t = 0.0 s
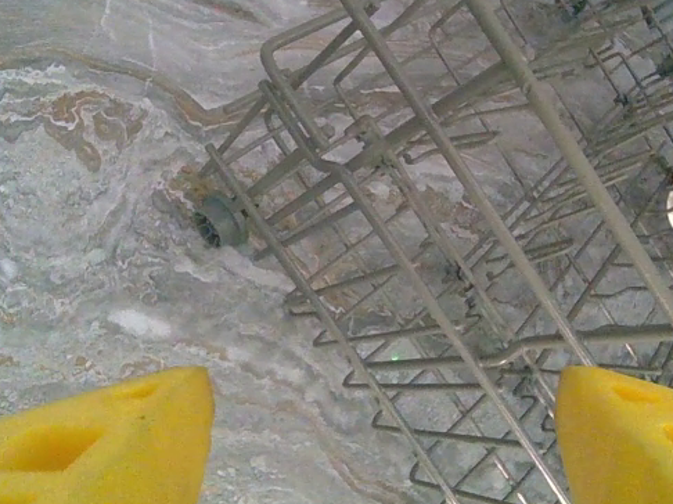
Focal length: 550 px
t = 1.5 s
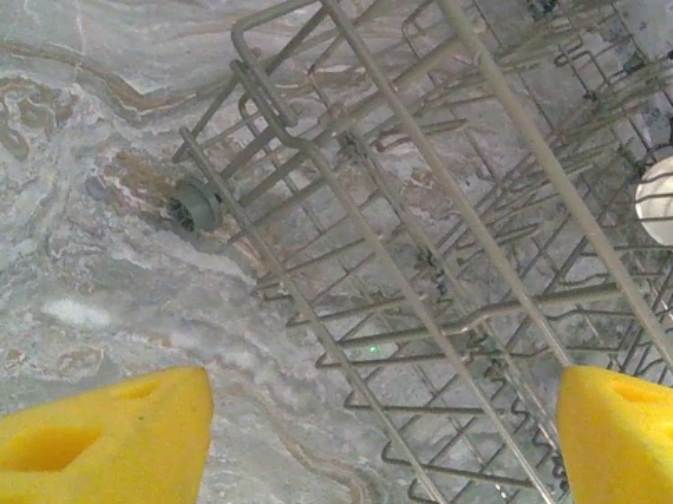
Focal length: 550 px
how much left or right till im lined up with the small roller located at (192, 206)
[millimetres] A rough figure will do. Left: 107 mm.
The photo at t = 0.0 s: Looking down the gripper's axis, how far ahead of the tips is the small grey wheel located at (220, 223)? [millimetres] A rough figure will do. 195 mm.
